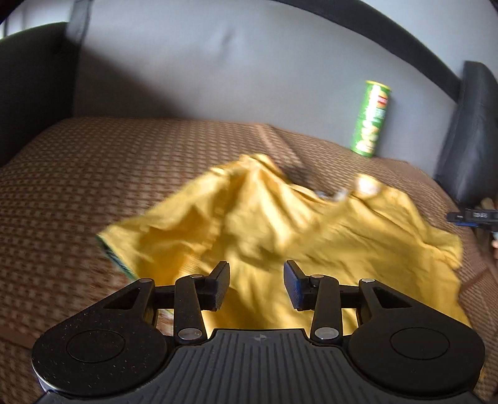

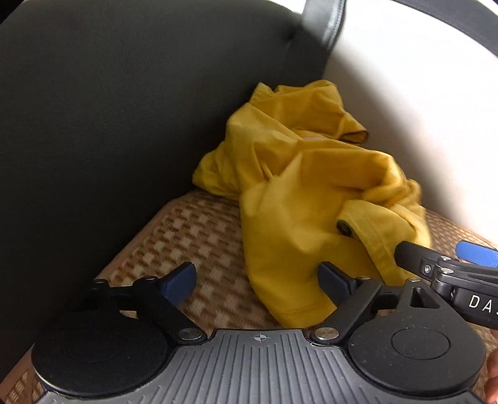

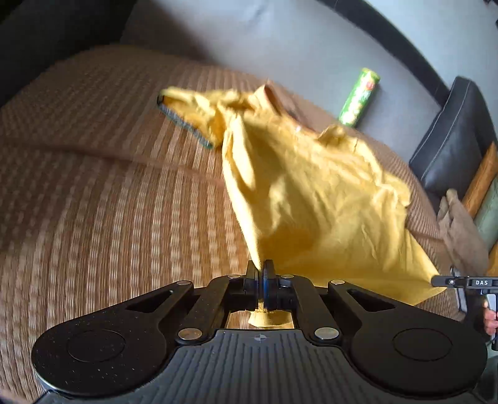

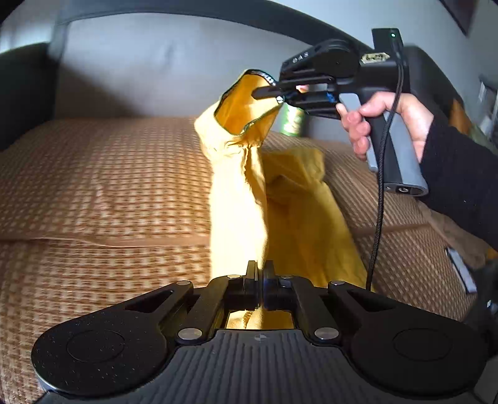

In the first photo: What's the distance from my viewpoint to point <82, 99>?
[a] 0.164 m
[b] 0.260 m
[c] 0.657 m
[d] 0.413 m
d
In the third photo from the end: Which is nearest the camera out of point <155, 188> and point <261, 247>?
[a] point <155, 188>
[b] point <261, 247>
b
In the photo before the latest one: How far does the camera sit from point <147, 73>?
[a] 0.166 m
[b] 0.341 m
b
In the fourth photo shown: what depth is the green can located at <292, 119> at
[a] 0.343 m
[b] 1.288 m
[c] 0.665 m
c
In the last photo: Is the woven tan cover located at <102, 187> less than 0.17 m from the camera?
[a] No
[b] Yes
a
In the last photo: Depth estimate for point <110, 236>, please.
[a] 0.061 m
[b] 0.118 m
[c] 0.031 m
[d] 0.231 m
d
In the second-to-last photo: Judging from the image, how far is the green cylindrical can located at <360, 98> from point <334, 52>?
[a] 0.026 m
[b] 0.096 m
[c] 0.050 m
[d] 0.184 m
d
